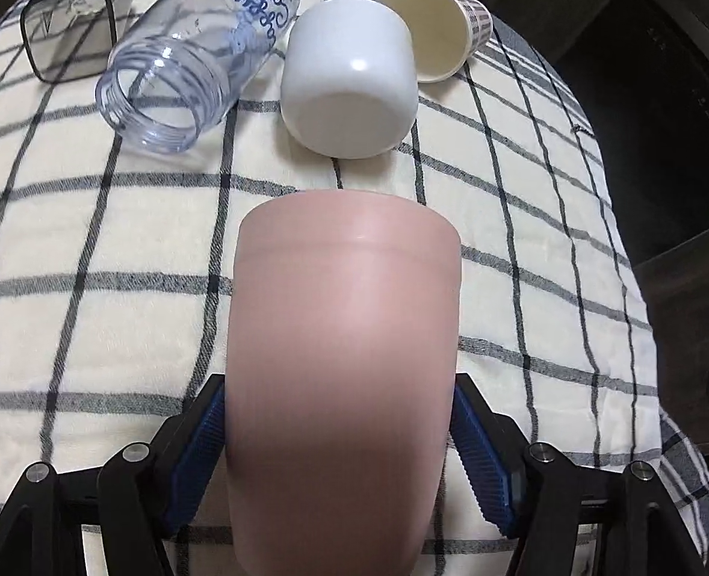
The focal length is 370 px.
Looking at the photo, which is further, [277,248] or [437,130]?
[437,130]

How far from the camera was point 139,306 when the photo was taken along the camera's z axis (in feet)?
0.428

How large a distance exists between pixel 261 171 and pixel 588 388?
0.224m

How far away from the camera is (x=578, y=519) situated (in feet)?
0.173

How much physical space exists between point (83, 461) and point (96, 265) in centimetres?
8.2

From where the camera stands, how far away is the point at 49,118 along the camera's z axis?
0.451 ft

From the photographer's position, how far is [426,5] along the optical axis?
0.579 ft

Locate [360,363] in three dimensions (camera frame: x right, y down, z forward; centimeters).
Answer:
(0.1, 1.7, 8.2)

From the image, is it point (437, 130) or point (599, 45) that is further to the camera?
point (599, 45)

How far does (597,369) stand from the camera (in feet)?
0.641

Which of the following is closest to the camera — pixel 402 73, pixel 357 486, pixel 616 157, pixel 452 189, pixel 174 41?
pixel 357 486

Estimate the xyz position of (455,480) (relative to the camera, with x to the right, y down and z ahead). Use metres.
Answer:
(0.047, 0.087, 0.147)

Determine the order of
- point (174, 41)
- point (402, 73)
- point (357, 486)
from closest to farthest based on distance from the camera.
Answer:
1. point (357, 486)
2. point (174, 41)
3. point (402, 73)

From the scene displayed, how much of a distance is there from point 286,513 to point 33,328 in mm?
128

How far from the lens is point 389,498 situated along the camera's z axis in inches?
3.27

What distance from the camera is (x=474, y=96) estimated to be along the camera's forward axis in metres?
0.243

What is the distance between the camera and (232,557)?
10.9cm

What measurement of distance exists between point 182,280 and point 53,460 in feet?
0.317

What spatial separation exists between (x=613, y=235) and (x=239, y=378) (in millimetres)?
297

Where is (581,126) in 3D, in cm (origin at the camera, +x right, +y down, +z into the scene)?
(22.3, -15.5, 28.3)

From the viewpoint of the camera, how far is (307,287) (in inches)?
3.35

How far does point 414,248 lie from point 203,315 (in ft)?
0.300

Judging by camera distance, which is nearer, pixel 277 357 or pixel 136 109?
pixel 277 357
